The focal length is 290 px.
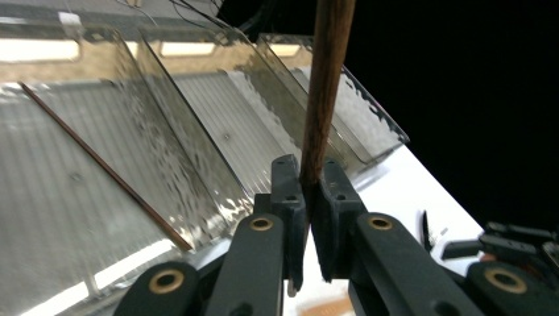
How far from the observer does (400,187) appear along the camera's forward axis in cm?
51.4

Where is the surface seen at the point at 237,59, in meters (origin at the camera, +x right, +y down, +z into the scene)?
(-0.065, -0.155, 0.451)

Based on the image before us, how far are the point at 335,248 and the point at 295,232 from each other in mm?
12

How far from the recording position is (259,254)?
6.1 centimetres

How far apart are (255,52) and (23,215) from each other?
0.329 m

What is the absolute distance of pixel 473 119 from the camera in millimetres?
934

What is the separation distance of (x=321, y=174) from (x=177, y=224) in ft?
0.776

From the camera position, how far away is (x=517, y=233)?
32.1 centimetres

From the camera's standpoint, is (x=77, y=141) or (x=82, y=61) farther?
(x=82, y=61)

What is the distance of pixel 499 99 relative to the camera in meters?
0.888

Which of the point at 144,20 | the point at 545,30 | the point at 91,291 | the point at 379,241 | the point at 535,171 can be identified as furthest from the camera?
the point at 144,20

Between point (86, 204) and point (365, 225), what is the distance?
0.278 metres

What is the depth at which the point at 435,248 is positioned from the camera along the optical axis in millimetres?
460

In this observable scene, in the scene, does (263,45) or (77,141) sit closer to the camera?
(77,141)

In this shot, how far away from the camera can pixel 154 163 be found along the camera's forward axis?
31.5 centimetres

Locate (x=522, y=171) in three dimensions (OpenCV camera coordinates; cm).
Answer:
(76.3, 4.3, 88.9)

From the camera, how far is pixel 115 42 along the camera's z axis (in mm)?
315

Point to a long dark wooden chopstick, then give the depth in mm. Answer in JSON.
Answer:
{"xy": [326, 84], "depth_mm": 69}
